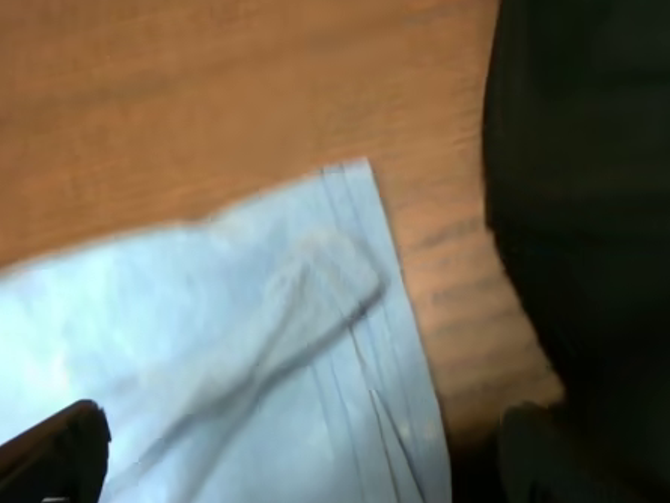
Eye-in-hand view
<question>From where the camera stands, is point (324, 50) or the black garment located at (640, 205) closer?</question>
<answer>The black garment located at (640, 205)</answer>
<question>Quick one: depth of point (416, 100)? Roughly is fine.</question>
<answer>183 mm</answer>
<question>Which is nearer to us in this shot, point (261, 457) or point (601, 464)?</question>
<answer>Point (601, 464)</answer>
